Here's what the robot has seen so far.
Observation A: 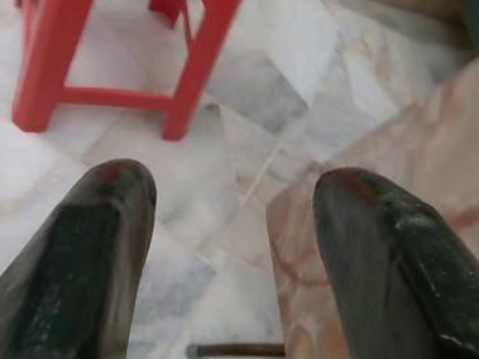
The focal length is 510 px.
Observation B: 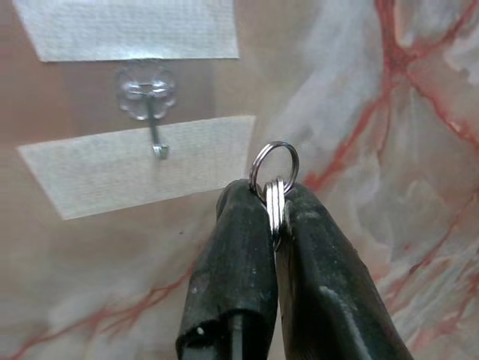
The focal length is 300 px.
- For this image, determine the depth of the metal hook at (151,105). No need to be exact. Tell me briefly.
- Roughly 120 mm from the viewpoint.
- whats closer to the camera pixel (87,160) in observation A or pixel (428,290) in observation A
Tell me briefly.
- Pixel (428,290) in observation A is nearer.
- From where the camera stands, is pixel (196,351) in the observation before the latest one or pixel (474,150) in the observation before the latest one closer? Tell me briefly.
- Pixel (474,150) in the observation before the latest one is in front.
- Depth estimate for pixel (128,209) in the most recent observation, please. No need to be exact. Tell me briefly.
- 134 mm, roughly.
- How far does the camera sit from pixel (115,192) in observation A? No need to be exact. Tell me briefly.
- Close to 77 mm.
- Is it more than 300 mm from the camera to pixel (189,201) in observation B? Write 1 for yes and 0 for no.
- 0
